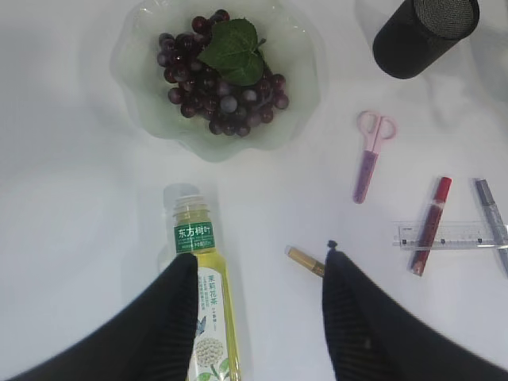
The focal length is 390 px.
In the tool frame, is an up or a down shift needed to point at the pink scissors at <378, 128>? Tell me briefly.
It's down in the gripper's frame.

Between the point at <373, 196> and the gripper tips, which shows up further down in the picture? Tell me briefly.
The gripper tips are further down in the picture.

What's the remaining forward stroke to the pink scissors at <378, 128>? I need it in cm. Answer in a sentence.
The remaining forward travel before the fingers are even with the pink scissors at <378, 128> is 39.9 cm.

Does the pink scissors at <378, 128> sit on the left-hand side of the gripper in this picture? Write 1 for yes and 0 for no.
0

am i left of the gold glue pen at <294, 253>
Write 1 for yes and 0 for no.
1

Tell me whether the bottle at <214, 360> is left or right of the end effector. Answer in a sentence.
In the photo, the bottle at <214, 360> is found to the left of the gripper.

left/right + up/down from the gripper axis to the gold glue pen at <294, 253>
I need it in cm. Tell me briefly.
Move 4.2 cm to the right and 17.4 cm down.

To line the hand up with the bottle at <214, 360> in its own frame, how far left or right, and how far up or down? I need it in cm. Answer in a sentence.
Move the gripper 4.1 cm to the left and 22.3 cm down.

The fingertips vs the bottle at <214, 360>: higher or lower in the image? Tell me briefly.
The fingertips are higher in the image.

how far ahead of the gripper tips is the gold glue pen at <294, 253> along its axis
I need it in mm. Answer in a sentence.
The forward offset of the gold glue pen at <294, 253> from the gripper's fingertips along the tool axis is 294 mm.

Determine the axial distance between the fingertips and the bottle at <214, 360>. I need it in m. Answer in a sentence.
Depth-wise, along the approach, the bottle at <214, 360> lies in front of the fingers by 0.184 m.

